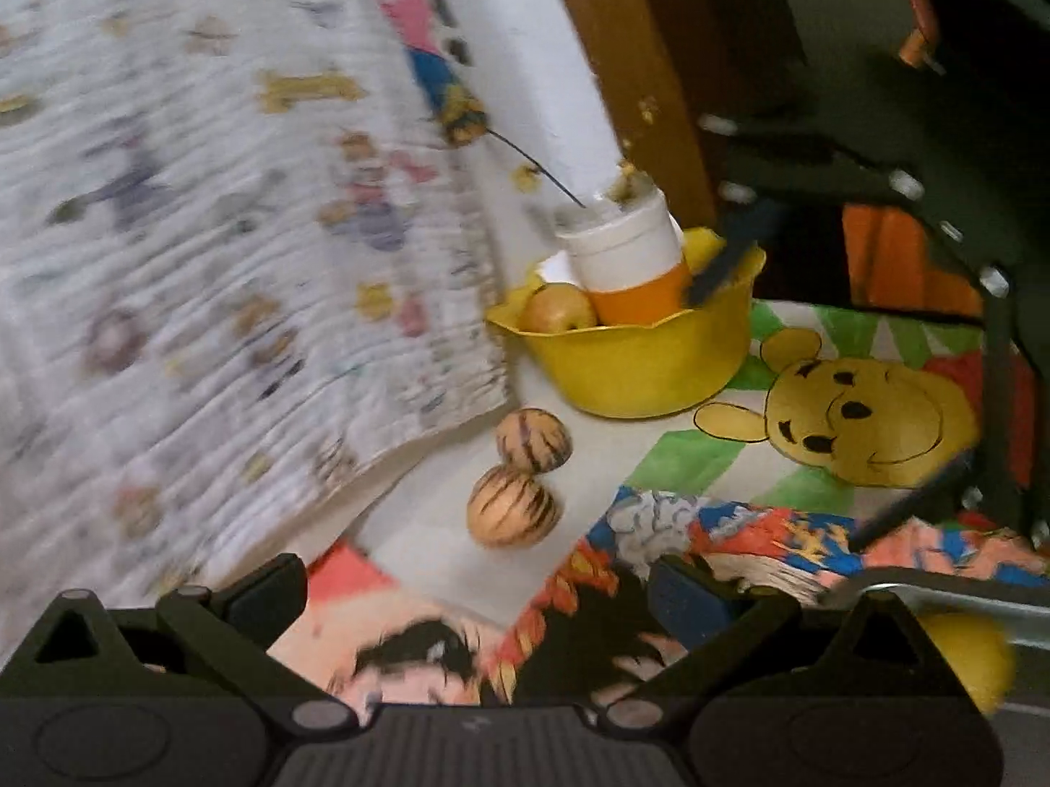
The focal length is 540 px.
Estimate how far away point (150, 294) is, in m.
0.243
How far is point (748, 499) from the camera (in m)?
0.289
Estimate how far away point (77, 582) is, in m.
0.208
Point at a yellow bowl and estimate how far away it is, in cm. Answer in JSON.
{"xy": [626, 373], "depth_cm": 34.8}
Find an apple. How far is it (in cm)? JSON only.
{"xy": [558, 307], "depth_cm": 37.7}
